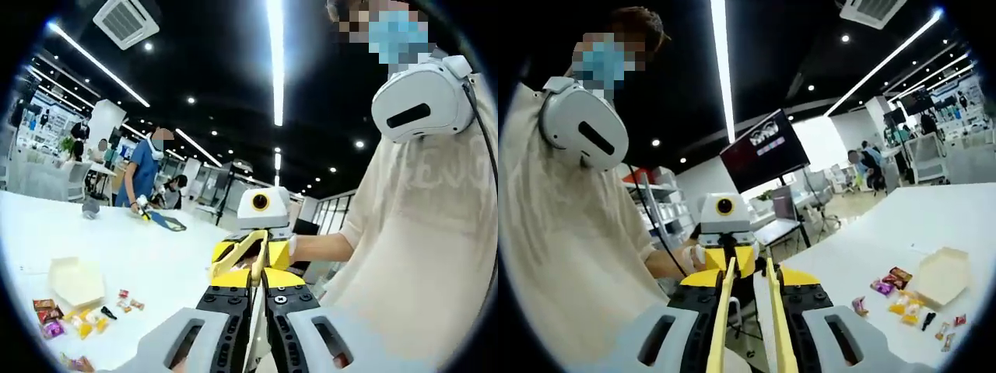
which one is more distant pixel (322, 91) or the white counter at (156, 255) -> Pixel (322, 91).
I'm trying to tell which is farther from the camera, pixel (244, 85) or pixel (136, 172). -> Pixel (244, 85).
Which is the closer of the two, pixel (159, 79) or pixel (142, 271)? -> Pixel (142, 271).
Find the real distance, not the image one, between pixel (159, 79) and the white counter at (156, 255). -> ~12 ft.
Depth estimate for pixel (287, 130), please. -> ~11 ft.
